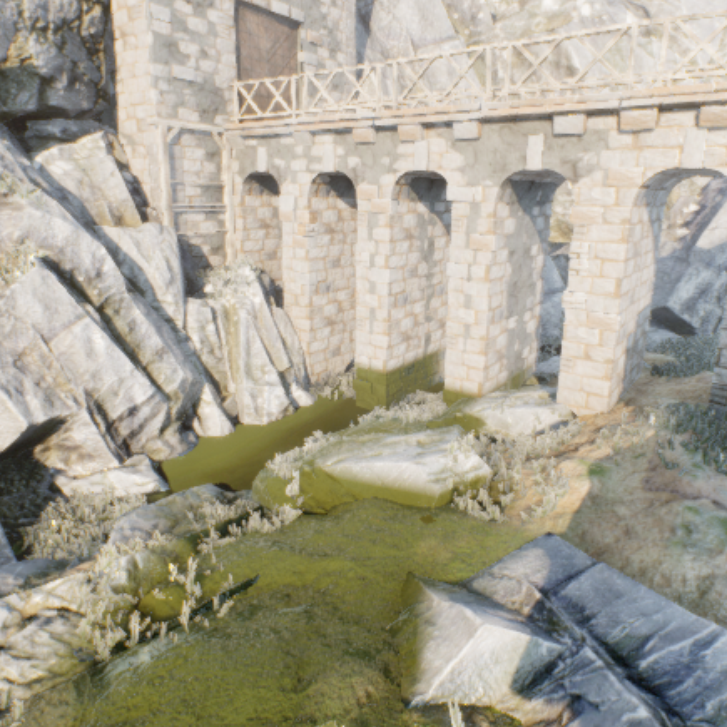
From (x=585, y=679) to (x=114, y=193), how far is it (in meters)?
15.5

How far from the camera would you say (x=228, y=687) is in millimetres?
6173

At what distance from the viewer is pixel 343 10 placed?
19.9 meters

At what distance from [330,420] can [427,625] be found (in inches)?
363

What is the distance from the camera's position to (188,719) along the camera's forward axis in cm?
595

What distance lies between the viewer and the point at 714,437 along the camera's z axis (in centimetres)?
947

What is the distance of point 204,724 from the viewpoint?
19.1ft

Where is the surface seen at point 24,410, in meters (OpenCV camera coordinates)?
(-6.68, 0.86, 11.06)

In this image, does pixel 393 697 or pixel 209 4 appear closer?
pixel 393 697

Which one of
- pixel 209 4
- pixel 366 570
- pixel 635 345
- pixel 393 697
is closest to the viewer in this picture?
pixel 393 697

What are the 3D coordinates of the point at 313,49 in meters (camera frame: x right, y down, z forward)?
(-1.86, -11.76, 19.12)

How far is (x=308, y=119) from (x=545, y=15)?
63.1 feet

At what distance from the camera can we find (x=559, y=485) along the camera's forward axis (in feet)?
30.0

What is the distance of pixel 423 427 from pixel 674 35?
2588 centimetres

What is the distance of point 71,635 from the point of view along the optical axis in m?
7.64

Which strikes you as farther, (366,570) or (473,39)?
(473,39)

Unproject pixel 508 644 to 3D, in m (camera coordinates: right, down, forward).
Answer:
(1.60, 3.03, 6.04)

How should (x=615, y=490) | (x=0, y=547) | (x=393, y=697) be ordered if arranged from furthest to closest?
(x=0, y=547)
(x=615, y=490)
(x=393, y=697)

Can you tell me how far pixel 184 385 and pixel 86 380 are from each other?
7.62ft

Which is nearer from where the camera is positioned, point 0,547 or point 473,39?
point 0,547

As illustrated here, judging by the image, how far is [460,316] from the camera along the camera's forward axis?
13.4 meters

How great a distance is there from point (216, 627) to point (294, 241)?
11.4 meters

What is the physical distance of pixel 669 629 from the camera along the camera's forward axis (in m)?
6.24
